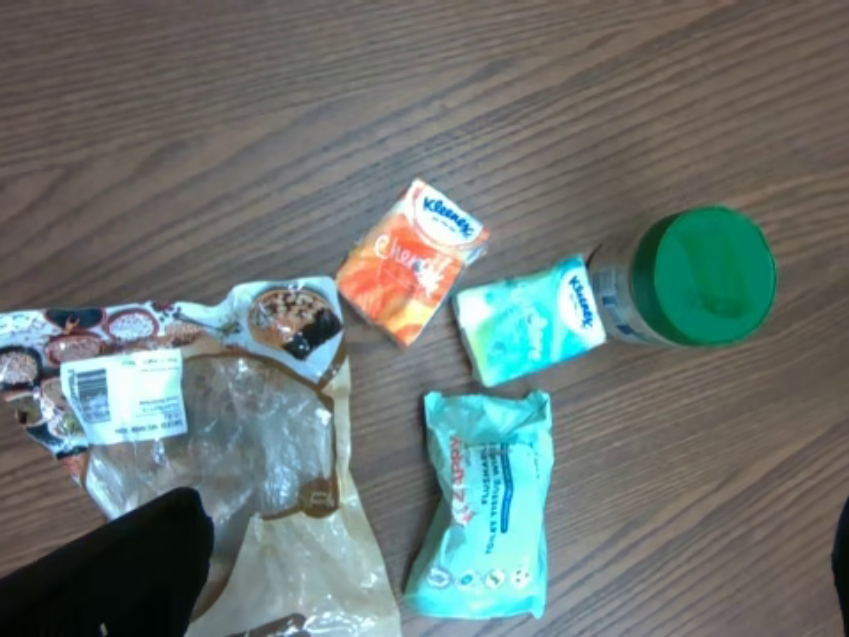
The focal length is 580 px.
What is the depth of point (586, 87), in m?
0.344
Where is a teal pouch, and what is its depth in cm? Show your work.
Location: (527, 317)
Edge pixels: (466, 342), (594, 299)
Size in the image = sqrt((594 - 466)^2 + (342 - 299)^2) = 135 px
Actual size: about 7.3 cm
Distance = focal length * actual size / size in the image = 580 * 7.3 / 135 = 31.4 cm
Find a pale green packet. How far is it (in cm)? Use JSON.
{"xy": [480, 568], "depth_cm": 29.7}
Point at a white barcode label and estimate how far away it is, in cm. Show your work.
Location: (122, 390)
Edge pixels: (120, 355), (129, 442)
Size in the image = sqrt((129 - 120)^2 + (442 - 355)^2) = 87 px
Actual size: about 3.9 cm
Distance = focal length * actual size / size in the image = 580 * 3.9 / 87 = 26.0 cm
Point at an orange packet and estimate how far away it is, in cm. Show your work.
Location: (405, 264)
Edge pixels: (365, 318), (453, 204)
Size in the image = sqrt((453 - 365)^2 + (318 - 204)^2) = 144 px
Actual size: about 7.2 cm
Distance = focal length * actual size / size in the image = 580 * 7.2 / 144 = 29.0 cm
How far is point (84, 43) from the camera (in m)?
0.285
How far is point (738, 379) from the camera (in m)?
0.363
